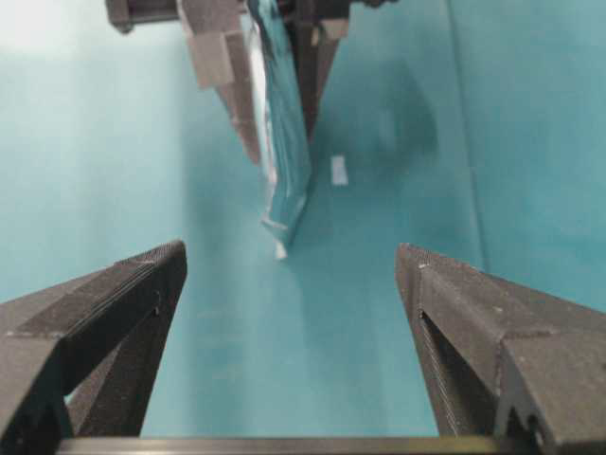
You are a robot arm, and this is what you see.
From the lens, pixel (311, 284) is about 39 centimetres away.
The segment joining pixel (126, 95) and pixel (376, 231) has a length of 18 centimetres.
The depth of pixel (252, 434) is 37 centimetres.
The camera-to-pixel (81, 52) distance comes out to 40 centimetres.
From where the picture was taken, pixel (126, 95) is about 40 centimetres away.
